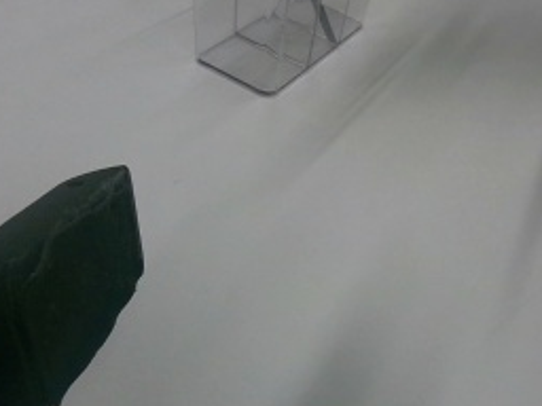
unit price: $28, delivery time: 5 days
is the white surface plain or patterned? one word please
plain
What is the depth value of the point at (430,39) (centimetres)? Tell me briefly.
Roughly 34 centimeters.
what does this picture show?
a see-through container sits on a plain white surface, with a dark gripper finger poking in from the left.
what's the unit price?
it's $28
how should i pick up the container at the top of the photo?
grip it gently by its sides and keep it upright so nothing falls out.
